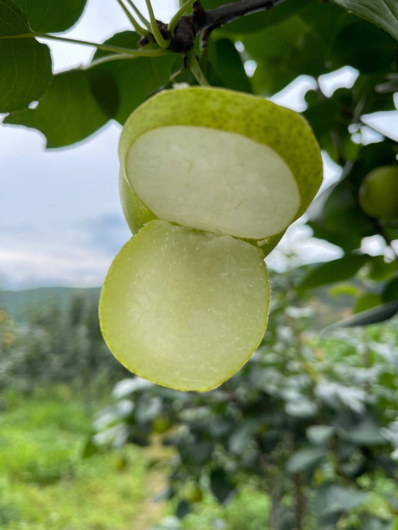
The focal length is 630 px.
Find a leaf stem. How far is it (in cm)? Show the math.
Position in the image: (89, 43)
Edges: (0, 37), (152, 49)
Apparent span = √((152 - 0)² + (49 - 37)²) = 152 px
Physical span ≈ 7.0 cm
Depth = focal length × physical span / apparent span = 630 × 7.0 / 152 = 29.0 cm
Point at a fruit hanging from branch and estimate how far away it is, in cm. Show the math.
Position in the image: (201, 231)
Edges: (163, 383), (237, 93)
Apparent span = √((237 - 163)² + (383 - 93)²) = 299 px
Physical span ≈ 11.7 cm
Depth = focal length × physical span / apparent span = 630 × 11.7 / 299 = 24.7 cm
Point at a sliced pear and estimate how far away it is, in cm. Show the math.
Position in the image: (219, 163)
Edges: (120, 152), (320, 174)
Apparent span = √((320 - 120)² + (174 - 152)²) = 201 px
Physical span ≈ 7.3 cm
Depth = focal length × physical span / apparent span = 630 × 7.3 / 201 = 22.9 cm
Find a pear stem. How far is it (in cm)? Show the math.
Position in the image: (196, 68)
Edges: (188, 51), (204, 86)
Apparent span = √((204 - 188)² + (86 - 51)²) = 38 px
Physical span ≈ 1.7 cm
Depth = focal length × physical span / apparent span = 630 × 1.7 / 38 = 28.2 cm
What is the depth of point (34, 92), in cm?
30.3
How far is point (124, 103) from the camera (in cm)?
39.3
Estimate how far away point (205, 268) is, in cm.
25.5
